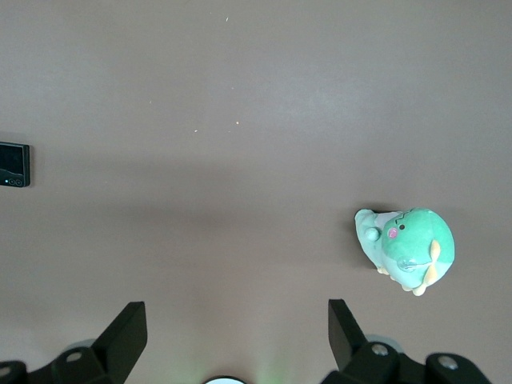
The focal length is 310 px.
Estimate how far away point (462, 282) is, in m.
0.644
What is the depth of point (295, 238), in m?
0.629
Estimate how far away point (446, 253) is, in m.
0.444
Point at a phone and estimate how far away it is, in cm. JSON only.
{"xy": [14, 155], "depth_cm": 59.0}
